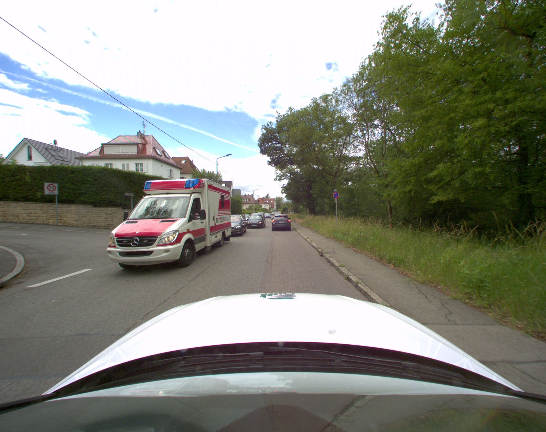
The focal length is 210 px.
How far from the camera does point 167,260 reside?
19.1 feet

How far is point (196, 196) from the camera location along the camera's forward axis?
7.40 m

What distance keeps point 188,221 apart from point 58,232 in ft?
45.3

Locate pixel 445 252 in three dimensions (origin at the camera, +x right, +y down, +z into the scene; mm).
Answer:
(3691, 780, 4557)

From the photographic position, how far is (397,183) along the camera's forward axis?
10785 mm

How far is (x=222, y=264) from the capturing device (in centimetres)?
645

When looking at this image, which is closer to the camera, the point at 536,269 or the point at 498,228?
the point at 536,269

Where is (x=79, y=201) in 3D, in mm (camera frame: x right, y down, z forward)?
(-14492, -1042, 16113)

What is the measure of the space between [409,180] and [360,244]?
417cm

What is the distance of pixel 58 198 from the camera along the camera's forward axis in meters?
16.1

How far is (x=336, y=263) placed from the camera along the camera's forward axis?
6.19m

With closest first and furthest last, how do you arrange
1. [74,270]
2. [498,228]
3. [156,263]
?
[156,263]
[74,270]
[498,228]

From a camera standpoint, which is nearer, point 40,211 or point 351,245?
point 351,245

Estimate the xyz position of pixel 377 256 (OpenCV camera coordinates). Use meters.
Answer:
(3.25, 1.23, 6.64)

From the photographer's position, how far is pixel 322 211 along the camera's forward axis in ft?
125

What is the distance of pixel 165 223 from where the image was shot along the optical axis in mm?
5940

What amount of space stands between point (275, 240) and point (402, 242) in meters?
7.06

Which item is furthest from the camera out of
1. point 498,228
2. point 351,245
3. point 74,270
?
point 498,228

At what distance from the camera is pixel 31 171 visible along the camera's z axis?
52.0 ft

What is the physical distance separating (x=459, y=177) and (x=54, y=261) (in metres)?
13.8

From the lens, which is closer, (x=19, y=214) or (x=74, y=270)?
(x=74, y=270)

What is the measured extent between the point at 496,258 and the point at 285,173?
6442cm

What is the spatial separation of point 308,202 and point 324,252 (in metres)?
26.7
